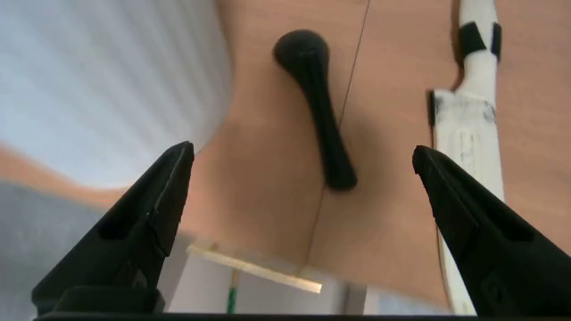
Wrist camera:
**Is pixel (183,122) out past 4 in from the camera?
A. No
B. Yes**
B

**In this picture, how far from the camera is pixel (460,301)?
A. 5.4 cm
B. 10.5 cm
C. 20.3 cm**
C

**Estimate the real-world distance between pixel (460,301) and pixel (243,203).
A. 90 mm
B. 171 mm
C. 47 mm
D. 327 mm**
B

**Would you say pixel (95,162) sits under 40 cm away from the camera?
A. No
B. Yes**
B

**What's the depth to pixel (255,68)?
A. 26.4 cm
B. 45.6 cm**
A

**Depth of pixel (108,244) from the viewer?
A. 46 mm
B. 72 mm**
B

